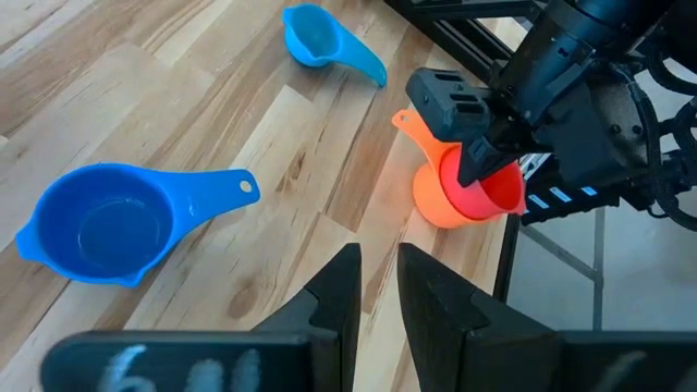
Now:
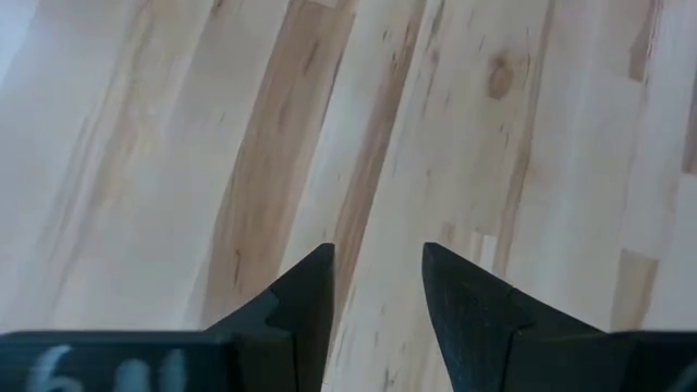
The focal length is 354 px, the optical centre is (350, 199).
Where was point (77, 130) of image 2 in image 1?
out of view
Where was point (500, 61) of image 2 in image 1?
[247, 283]
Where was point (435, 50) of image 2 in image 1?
[186, 267]
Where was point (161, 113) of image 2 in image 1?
out of view
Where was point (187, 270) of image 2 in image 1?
out of view
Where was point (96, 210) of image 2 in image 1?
out of view
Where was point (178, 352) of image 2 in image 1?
on the gripper
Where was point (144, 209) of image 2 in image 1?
out of view
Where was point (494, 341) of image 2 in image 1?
on the gripper
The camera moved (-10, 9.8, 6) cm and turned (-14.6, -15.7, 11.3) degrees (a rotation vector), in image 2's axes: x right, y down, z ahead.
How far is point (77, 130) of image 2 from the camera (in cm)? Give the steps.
Match in image 1: out of view, so can't triangulate
Depth ≈ 20.2 cm
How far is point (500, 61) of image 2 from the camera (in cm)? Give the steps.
Match in image 1: (247, 283)
Lens distortion: small
With the camera's turn undone = (247, 283) rotated by (14.6, 15.7, -11.3) degrees = (357, 198)
Disparity in x = 357 - 500 = -143 px
Pixels from centre = 357 - 350 = 7 px
Depth = (focal length × move right - pixels from centre × move ahead) / disparity = (354 × (-10) - 7 × 6) / (-143) = (-3540 - 42) / (-143) = -3582 / (-143) = 25.0 cm
